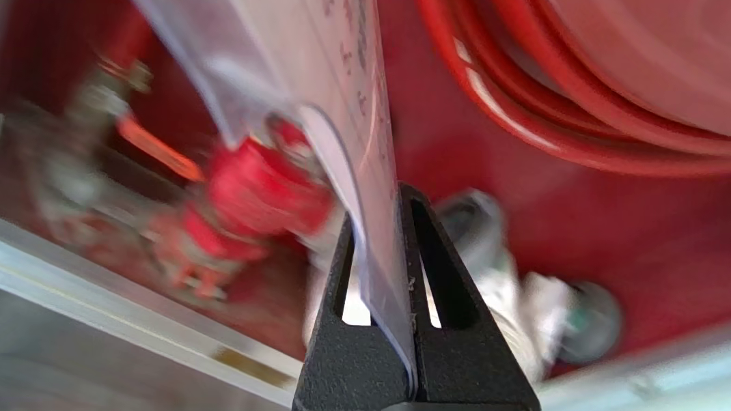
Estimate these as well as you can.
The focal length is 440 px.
Estimate the distance that separates the valve at (266,191) and the hose reel at (594,83).
[A] 9.8 inches [B] 14.8 inches [C] 22.2 inches
=> [A] 9.8 inches
Range to the valve at (266,191)?
[A] 14.7 inches [B] 9.4 inches
=> [A] 14.7 inches
How far is the spot at (37,257) to the spot at (535,128)?
[A] 26.1 inches [B] 11.1 inches [C] 17.0 inches
=> [C] 17.0 inches
